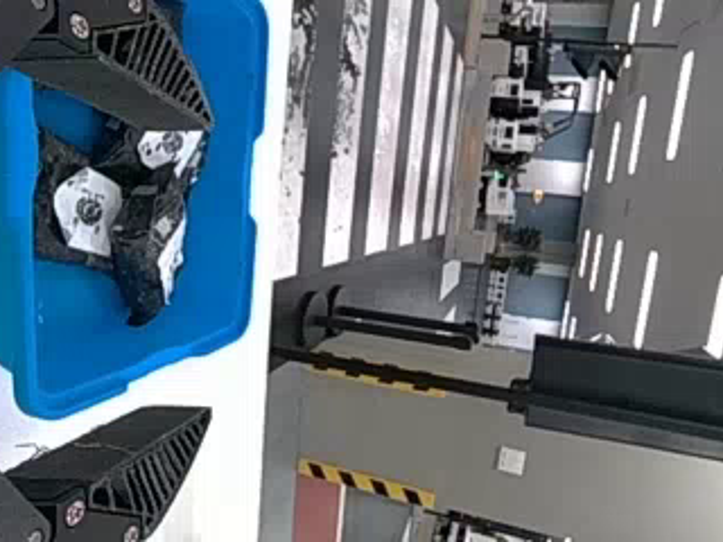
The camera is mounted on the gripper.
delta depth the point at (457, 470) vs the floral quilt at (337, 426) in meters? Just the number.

Not in the image

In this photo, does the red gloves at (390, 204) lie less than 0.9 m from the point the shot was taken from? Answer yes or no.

Red gloves not visible

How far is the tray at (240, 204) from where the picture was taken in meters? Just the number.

0.48

